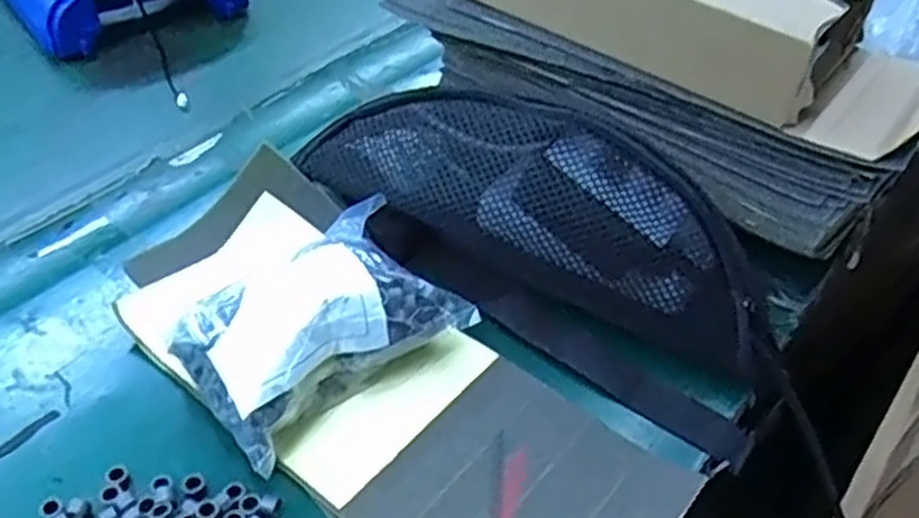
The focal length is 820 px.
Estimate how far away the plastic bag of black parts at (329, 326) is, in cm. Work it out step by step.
Opposite edges: (250, 465), (471, 303)
True size ≈ 14.2 cm
Size in the image = √((471 - 250)² + (465 - 303)²) = 274 px
Depth = focal length × true size / size in the image = 820 × 14.2 / 274 = 42.5 cm
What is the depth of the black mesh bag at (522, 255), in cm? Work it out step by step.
Opposite edges: (296, 155), (751, 449)
True size ≈ 29.3 cm
Size in the image = √((751 - 296)² + (449 - 155)²) = 542 px
Depth = focal length × true size / size in the image = 820 × 29.3 / 542 = 44.3 cm
